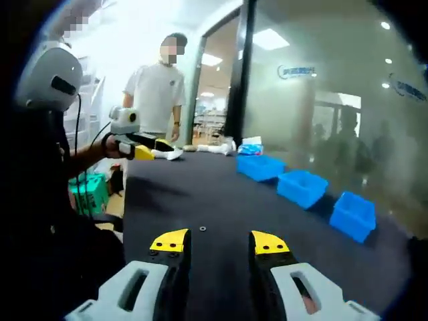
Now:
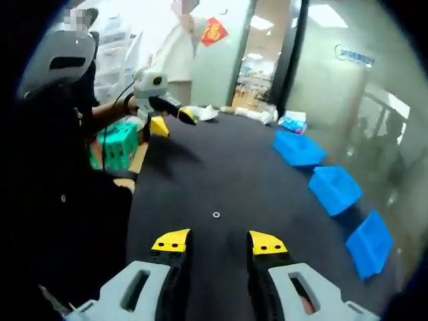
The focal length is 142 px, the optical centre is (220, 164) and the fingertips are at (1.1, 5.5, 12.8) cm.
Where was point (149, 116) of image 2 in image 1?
[132, 146]
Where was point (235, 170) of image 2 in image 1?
[211, 194]
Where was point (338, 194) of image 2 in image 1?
[306, 190]
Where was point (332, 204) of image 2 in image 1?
[303, 199]
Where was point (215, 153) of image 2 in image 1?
[189, 184]
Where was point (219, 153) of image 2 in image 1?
[192, 183]
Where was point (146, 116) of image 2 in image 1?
[129, 147]
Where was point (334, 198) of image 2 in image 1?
[304, 194]
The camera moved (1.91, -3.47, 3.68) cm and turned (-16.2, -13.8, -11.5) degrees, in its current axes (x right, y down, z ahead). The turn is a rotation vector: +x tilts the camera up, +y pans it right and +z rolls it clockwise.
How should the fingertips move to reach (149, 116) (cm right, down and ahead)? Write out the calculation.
In image 1: (132, 146)
Lens distortion: too large to triangulate
Estimated depth ≈ 25.5 cm
Right of the camera ≈ -14.8 cm
Down from the camera ≈ -10.1 cm
From the fingertips = (right, down, depth) - fingertips = (-14.8, -10.1, 25.5) - (1.1, 5.5, 12.8) = (-15.9, -15.6, 12.7) cm
Between the fingers? no
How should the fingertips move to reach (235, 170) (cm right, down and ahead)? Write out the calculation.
In image 1: (211, 194)
Lens distortion: small
With the camera's turn undone = (211, 194) rotated by (16.2, 13.8, 11.5) degrees = (244, 155)
Parallax in y = 155 - 170 = -15 px
Pixels from centre = 155 - 164 = -9 px
Depth = (focal length · move down - pixels from centre · move ahead) / parallax = (142 · (-3.47) - (-9) · 3.68) / (-15) = (-492.74 - (-33.12)) / (-15) = -459.62 / (-15) = 30.6 cm
Right of the camera = (x - centre x) · depth / focal length = (235 - 220) · 30.6 / 142 = 3.2 cm
Down from the camera = (y - centre y) · depth / focal length = (170 - 164) · 30.6 / 142 = 1.3 cm
From the fingertips = (right, down, depth) - fingertips = (3.2, 1.3, 30.6) - (1.1, 5.5, 12.8) = (2.1, -4.2, 17.8) cm
Between the fingers? no
